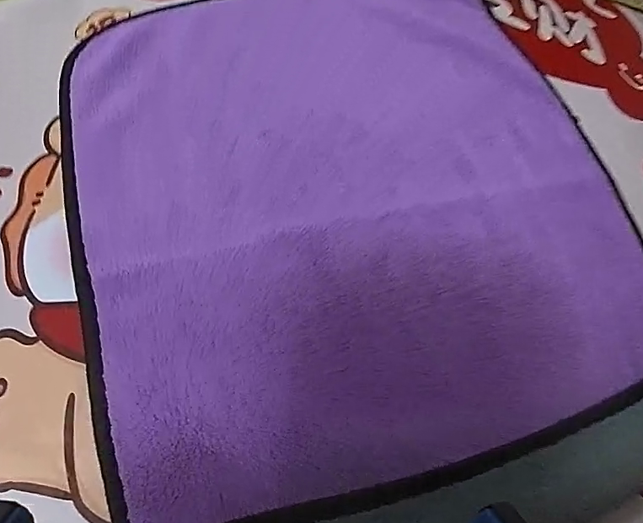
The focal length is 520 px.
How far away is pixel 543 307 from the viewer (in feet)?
0.752

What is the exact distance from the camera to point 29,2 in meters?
0.302

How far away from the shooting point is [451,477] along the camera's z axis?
18.4 centimetres

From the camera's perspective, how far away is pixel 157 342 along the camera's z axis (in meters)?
0.196

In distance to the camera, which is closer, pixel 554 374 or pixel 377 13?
pixel 554 374

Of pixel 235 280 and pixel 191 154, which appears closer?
pixel 235 280

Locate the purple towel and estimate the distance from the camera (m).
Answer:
(335, 261), 0.223 m

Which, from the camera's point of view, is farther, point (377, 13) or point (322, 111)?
point (377, 13)

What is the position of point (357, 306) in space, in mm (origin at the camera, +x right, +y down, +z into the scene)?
(15, 18, 215)

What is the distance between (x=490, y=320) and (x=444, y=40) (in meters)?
0.190

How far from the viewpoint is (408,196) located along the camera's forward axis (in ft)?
0.804

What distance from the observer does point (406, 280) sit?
8.81 inches

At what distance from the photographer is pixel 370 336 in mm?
210

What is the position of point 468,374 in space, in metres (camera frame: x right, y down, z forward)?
(0.062, 0.045, 0.208)

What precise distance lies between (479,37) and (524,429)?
250mm

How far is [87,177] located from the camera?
0.229 m

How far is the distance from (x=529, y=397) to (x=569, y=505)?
0.163ft

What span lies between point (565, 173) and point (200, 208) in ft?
0.659
